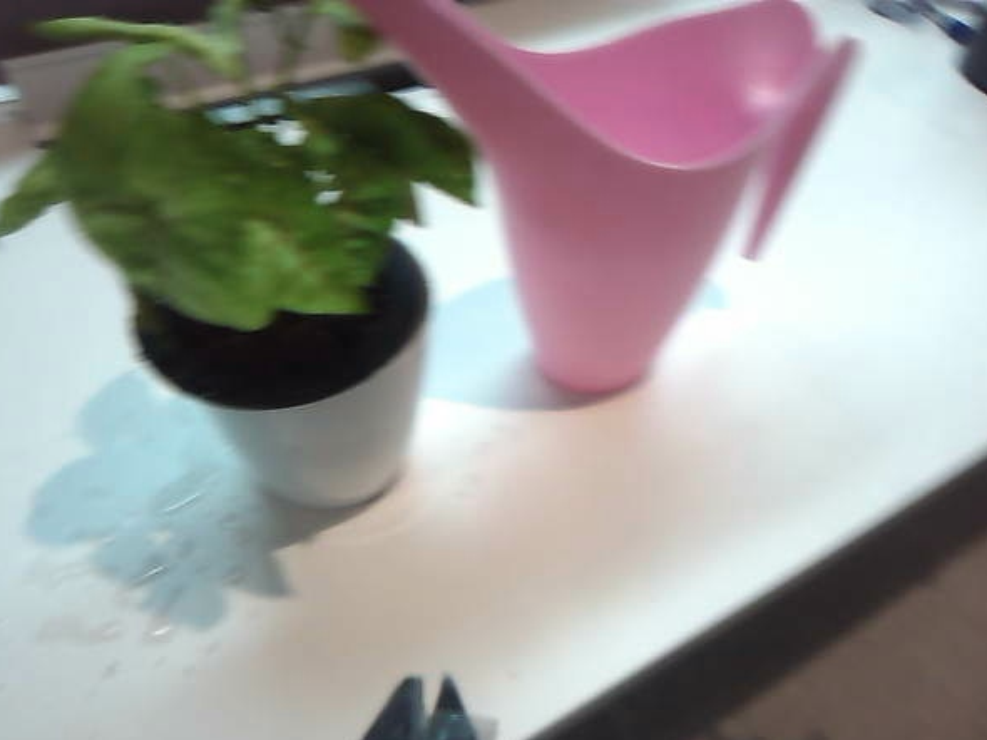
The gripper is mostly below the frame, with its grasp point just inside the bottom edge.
What advance is still needed to bring the fingertips level with the watering can? Answer in millimetres. Return JSON.
Answer:
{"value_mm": 290}
Where's the watering can relative to the claw, left or right? Return JSON.
Answer:
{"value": "right"}
